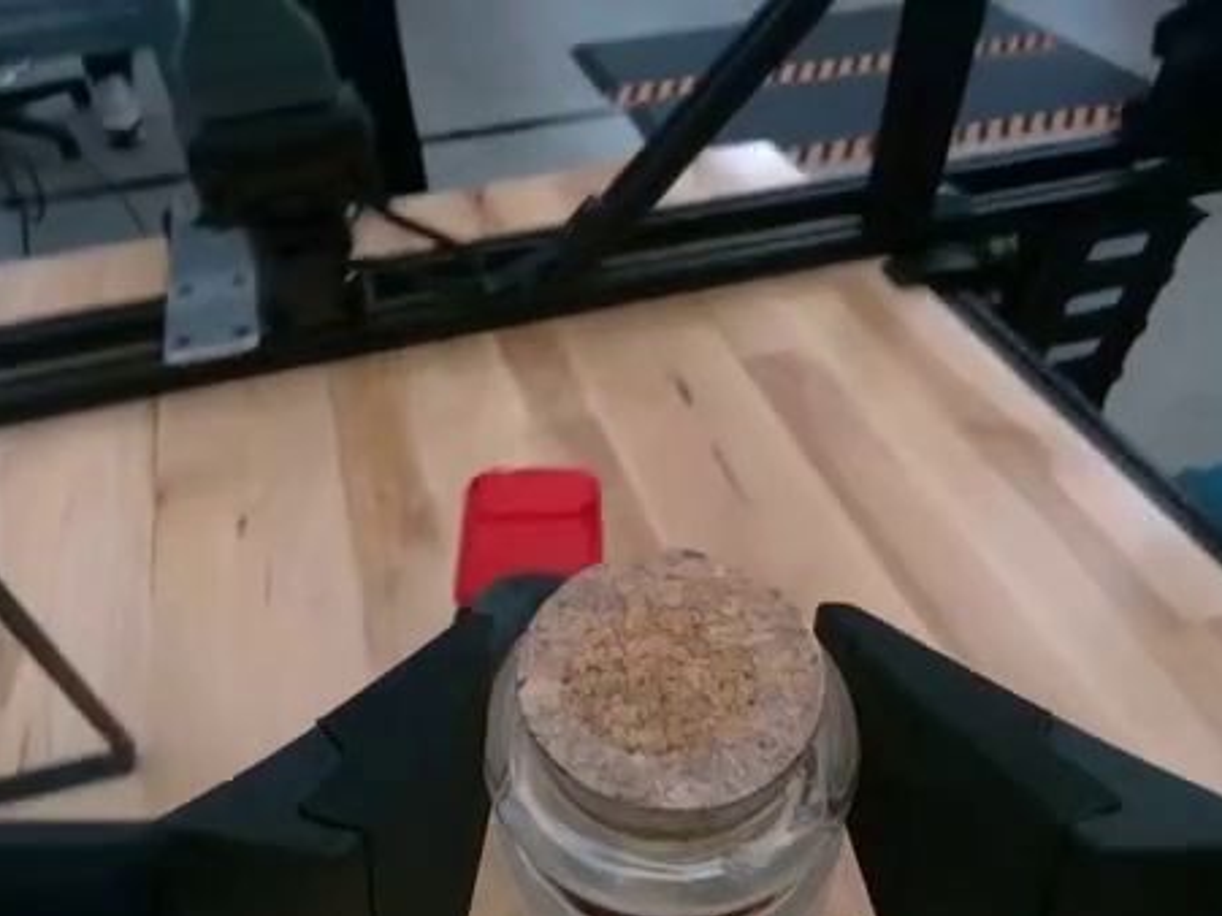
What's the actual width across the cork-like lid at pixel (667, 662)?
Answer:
28 mm.
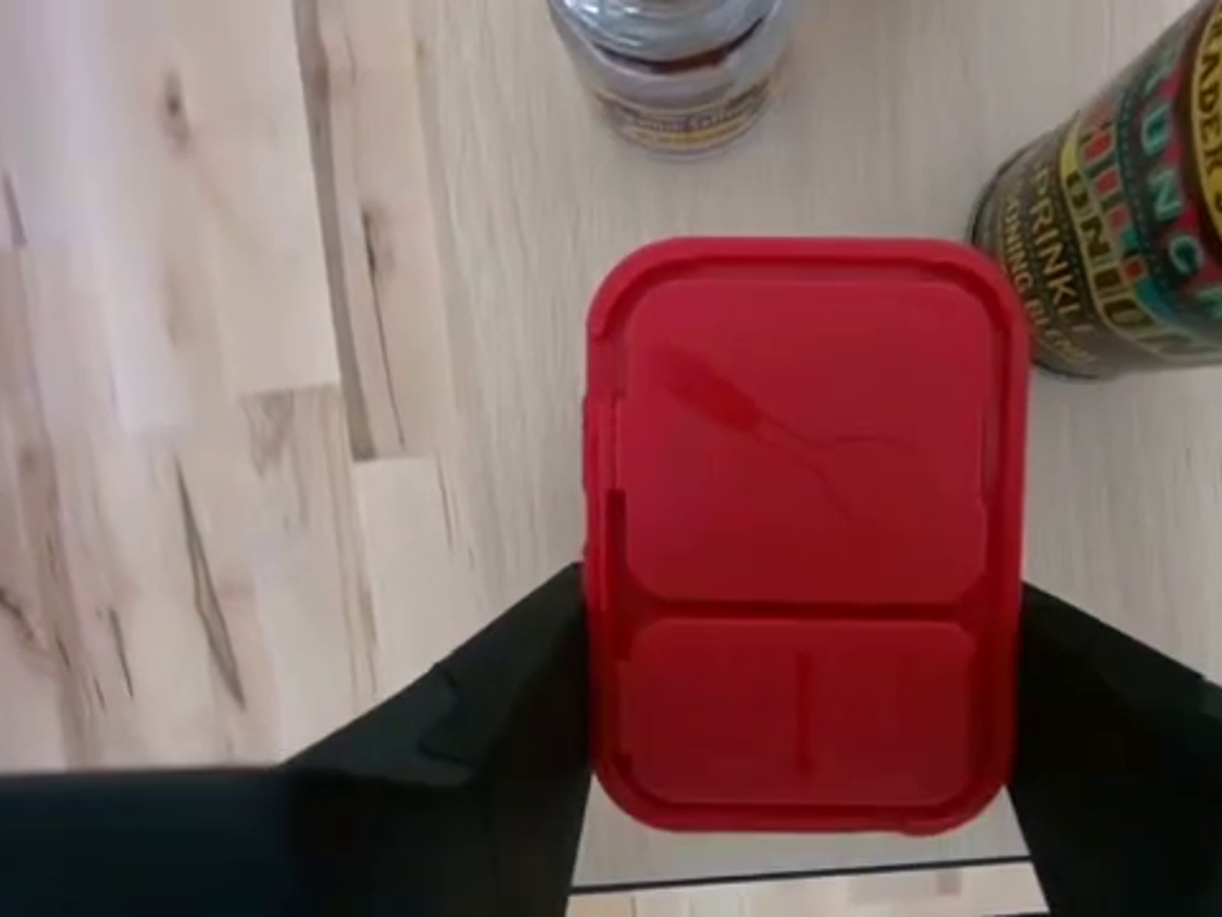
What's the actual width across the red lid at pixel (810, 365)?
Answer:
46 mm.
